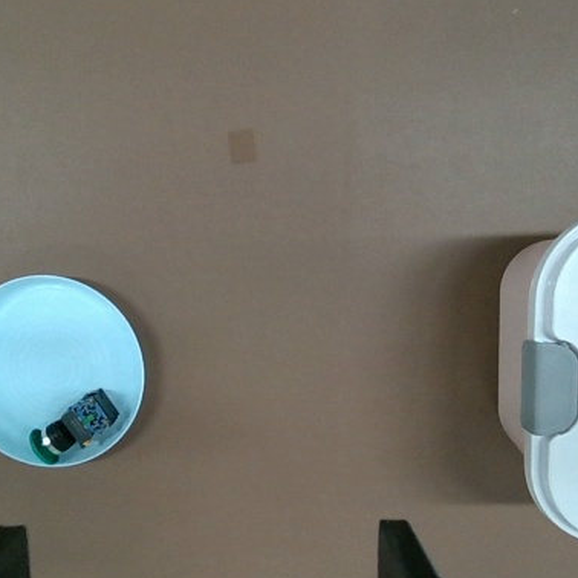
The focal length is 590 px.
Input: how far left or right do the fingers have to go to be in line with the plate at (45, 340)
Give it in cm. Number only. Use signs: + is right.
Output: -18.3
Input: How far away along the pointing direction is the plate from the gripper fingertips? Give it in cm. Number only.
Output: 40.7
